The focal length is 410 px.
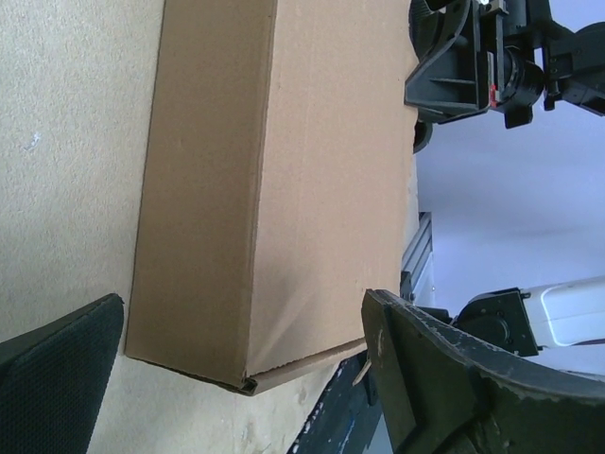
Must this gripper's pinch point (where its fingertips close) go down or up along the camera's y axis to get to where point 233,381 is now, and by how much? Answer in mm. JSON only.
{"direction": "down", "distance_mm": 29}

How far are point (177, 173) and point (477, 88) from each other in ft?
1.000

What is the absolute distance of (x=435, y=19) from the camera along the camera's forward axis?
0.387 meters

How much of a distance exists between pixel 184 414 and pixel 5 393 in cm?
12.8

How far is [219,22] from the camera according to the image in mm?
162

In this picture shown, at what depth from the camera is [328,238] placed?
20.1cm

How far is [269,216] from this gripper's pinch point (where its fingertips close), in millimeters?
31

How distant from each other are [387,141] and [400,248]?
83mm

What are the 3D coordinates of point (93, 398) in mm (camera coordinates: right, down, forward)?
(-64, 52, 118)

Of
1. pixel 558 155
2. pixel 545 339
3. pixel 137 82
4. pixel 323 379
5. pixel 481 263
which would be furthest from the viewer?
pixel 481 263

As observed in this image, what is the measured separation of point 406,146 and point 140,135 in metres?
0.229

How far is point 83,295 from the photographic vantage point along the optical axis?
0.142 metres

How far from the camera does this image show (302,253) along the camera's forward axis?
177mm

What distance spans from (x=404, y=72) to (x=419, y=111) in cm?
4.7

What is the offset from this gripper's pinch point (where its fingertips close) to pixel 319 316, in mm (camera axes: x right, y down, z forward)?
(28, 17, 47)

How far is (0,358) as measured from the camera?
0.082m

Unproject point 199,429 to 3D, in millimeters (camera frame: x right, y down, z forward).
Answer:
(-52, 103, 202)

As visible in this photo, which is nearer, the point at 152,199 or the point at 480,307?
the point at 152,199

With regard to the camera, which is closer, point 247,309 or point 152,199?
point 247,309

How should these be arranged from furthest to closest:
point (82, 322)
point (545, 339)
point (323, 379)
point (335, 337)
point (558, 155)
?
point (558, 155), point (545, 339), point (323, 379), point (335, 337), point (82, 322)

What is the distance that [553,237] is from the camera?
0.677 m

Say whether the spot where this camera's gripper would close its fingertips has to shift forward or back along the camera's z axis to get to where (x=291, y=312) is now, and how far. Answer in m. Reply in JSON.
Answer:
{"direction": "forward", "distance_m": 0.022}

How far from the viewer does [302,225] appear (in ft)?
0.583

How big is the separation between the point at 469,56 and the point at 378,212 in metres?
0.195

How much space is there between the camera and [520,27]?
0.373 m

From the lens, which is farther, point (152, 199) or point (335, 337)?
point (335, 337)

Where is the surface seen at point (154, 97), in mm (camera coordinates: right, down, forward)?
(-64, -56, 171)
